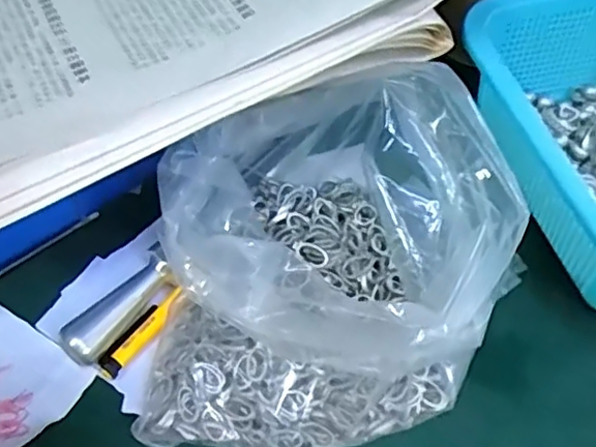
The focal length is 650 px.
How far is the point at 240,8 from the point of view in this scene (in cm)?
27.5

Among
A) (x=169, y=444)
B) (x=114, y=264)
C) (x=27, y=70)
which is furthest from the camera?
(x=114, y=264)

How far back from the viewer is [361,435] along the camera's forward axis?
0.963 feet

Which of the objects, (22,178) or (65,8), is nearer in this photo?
(22,178)

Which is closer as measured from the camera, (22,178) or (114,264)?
(22,178)

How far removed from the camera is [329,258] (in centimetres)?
29.6

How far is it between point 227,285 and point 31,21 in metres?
0.14

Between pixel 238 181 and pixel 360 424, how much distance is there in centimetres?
12.7

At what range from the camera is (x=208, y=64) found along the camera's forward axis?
25.9 cm

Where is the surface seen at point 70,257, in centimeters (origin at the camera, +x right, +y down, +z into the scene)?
(-13.0, 1.9, 35.6)

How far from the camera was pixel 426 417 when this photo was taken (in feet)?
0.99

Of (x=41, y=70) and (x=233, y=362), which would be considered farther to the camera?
(x=233, y=362)

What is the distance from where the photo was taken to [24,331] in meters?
0.30

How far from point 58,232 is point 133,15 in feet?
0.41

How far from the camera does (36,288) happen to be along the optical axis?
0.35 metres

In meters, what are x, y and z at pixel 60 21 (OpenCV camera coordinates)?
(-0.104, -0.088, 0.271)

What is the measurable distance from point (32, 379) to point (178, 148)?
0.13 m

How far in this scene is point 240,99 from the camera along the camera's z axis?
26.0cm

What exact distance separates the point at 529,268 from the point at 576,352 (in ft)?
0.15

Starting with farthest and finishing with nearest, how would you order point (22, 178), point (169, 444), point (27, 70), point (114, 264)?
point (114, 264)
point (169, 444)
point (27, 70)
point (22, 178)

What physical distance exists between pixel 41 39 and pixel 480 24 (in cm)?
22.3

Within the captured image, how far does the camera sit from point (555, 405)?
12.64 inches

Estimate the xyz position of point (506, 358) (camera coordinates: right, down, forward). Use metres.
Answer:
(0.100, 0.065, 0.329)
